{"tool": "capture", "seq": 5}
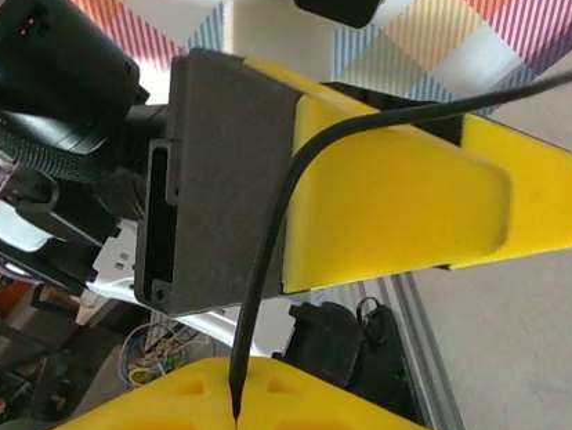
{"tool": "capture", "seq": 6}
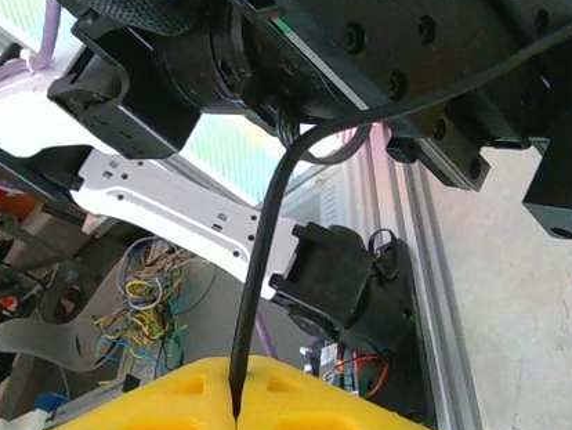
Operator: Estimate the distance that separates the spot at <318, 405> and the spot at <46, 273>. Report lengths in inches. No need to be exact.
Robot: 155 in
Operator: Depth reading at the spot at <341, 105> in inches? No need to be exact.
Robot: 6 in
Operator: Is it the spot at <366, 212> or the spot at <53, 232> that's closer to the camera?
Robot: the spot at <366, 212>
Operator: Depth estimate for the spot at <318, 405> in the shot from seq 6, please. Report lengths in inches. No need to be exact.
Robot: 3 in
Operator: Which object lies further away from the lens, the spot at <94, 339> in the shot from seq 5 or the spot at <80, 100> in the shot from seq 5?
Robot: the spot at <94, 339> in the shot from seq 5
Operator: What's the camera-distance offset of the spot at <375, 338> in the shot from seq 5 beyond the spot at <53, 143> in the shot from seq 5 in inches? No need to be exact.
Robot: 17 in
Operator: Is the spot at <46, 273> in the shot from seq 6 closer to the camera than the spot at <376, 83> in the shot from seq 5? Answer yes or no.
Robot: no
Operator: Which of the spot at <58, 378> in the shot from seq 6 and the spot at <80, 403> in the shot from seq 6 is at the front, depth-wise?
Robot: the spot at <80, 403> in the shot from seq 6
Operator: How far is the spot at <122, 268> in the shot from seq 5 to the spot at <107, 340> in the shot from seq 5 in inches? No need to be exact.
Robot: 127 in
